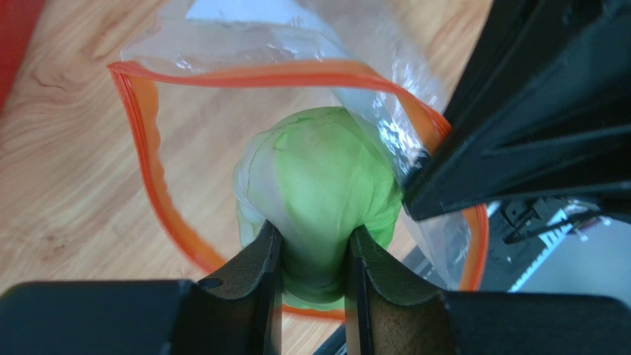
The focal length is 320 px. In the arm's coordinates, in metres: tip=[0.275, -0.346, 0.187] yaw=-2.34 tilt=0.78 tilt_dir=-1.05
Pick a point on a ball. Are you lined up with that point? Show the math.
Ball: pixel (319, 199)
Spot straight below the gripper: (318, 221)
Gap right in the picture ≈ -0.008 m
Gap up in the picture ≈ 0.017 m
Picture right, in the arm's axes = (cos(yaw), sin(yaw)) = (cos(-2.34), sin(-2.34)) = (-0.696, -0.718)
Picture up, in the arm's axes = (-sin(yaw), cos(yaw)) = (0.718, -0.696)
Move = gap right · picture right + gap up · picture up = -0.008 · (-0.696, -0.718) + 0.017 · (0.718, -0.696) = (0.018, -0.006) m
Goal = tip + move = (0.275, -0.346) + (0.018, -0.006) = (0.293, -0.352) m
Distance to move = √(0.018² + (-0.006)²) = 0.019 m
Lined up (within 0.02 m)? 0.019 < 0.02, so yes
